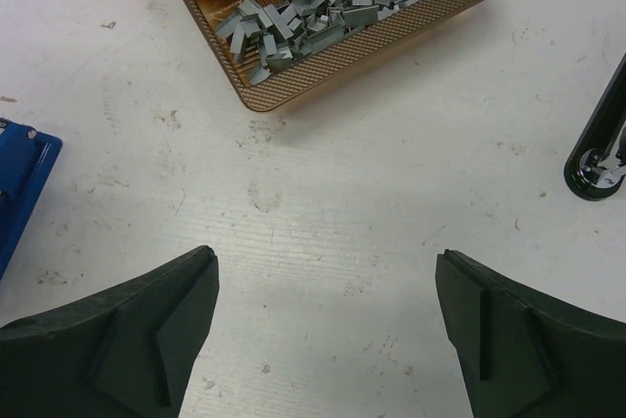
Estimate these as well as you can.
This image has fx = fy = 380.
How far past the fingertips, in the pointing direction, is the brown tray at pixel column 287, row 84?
12.1 cm forward.
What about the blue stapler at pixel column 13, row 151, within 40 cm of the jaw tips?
yep
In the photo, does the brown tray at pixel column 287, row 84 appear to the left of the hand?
yep
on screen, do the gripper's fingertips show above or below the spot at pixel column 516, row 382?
Above.
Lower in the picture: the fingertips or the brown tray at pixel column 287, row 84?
The fingertips.
